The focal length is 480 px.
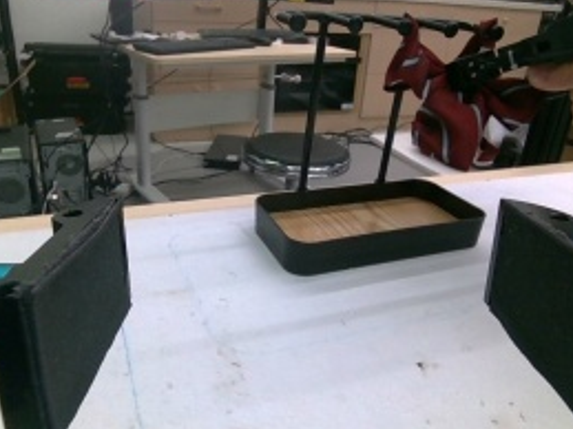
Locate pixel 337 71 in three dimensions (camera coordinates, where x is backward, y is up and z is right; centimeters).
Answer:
(-301.7, 89.7, 31.5)

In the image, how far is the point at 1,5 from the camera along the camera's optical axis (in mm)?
2420

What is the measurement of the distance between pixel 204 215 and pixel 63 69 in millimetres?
2515

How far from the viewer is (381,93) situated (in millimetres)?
3191

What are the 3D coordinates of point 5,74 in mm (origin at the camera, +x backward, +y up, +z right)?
(-2730, 833, -1670)

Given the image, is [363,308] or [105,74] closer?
[363,308]

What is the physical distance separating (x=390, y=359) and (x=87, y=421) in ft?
0.61

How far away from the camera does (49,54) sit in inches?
98.96

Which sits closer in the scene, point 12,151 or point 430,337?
point 430,337

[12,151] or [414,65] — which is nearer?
[414,65]

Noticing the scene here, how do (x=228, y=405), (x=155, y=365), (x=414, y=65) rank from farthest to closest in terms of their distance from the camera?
(x=414, y=65), (x=155, y=365), (x=228, y=405)

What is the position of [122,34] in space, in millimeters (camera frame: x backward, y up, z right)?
(-1726, 667, -607)

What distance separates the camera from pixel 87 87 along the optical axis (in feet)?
8.62

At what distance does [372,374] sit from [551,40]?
0.26 m

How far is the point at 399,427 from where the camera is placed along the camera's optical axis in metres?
0.27

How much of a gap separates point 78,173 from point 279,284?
4.904ft

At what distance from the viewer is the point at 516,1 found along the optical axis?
11.655 feet

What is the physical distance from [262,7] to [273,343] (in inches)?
79.53

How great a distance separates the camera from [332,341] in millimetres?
326

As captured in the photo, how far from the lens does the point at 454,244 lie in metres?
0.45

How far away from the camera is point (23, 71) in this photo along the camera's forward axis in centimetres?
251.5

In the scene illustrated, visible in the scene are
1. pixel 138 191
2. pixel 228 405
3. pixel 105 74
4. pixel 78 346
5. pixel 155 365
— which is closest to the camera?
pixel 78 346

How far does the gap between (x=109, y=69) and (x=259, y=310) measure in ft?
8.55
